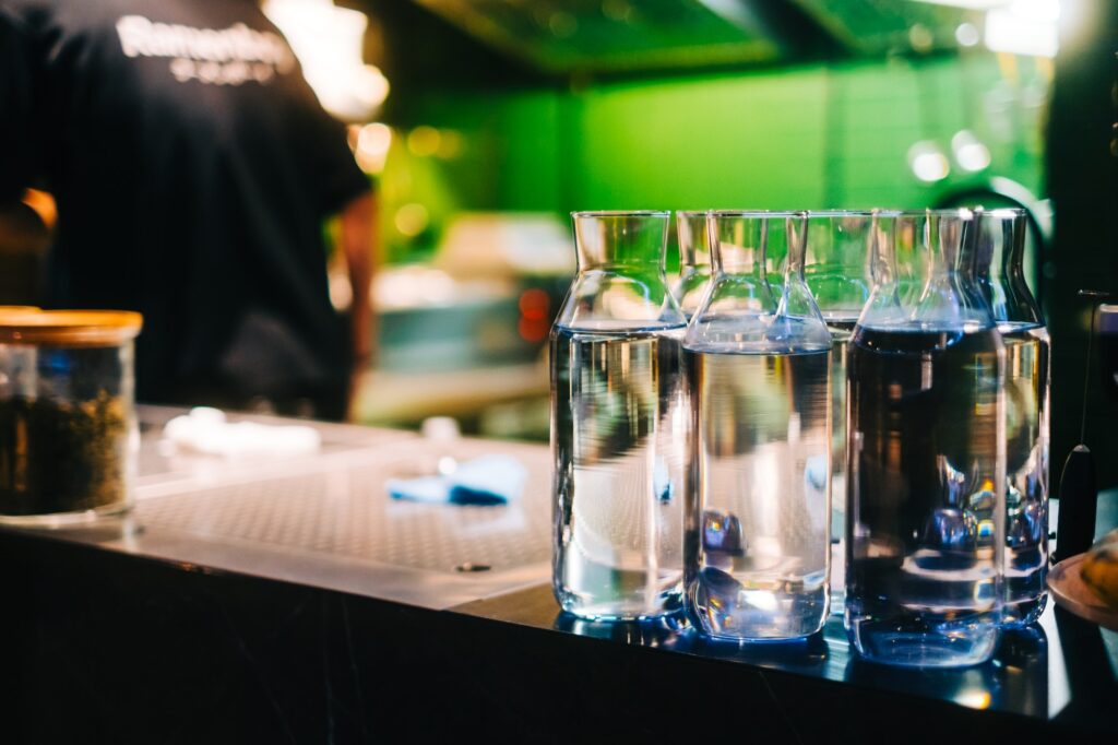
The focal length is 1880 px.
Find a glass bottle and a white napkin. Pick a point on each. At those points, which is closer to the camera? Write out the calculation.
Glass bottle: at (926, 456), depth: about 111.7 cm
White napkin: at (237, 435), depth: about 182.9 cm
Compare the depths: 111.7 < 182.9
Closer: glass bottle
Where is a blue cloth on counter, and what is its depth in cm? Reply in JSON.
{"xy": [466, 483], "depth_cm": 159.5}
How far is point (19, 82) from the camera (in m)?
2.154
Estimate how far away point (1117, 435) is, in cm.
138.7
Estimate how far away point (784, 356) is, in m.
1.130
